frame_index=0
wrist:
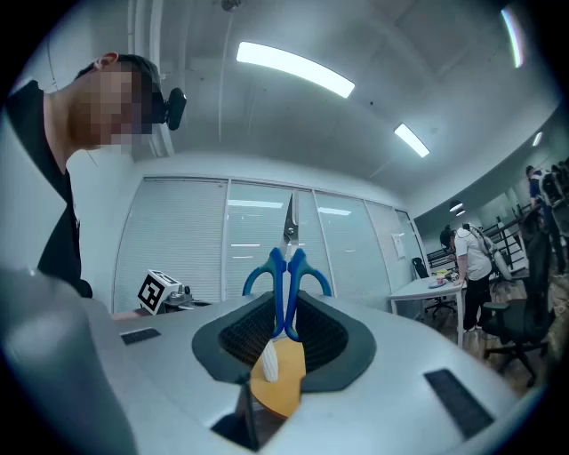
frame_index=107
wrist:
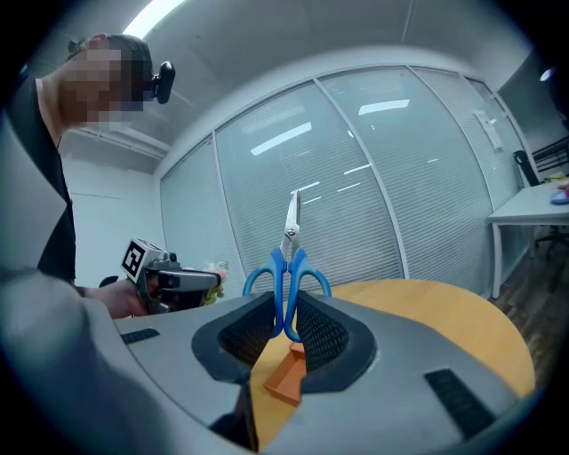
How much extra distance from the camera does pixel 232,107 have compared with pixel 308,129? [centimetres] 20 cm.
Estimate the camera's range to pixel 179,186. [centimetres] 126 cm.
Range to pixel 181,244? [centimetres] 122 cm.
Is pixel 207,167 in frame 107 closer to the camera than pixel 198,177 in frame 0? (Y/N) Y.
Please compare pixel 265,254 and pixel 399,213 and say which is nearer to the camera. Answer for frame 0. Pixel 265,254.
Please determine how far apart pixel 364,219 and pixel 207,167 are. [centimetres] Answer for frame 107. 139 cm.
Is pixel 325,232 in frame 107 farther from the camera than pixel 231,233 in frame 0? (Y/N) N.
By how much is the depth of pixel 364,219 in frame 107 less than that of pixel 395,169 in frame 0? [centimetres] 224 cm.
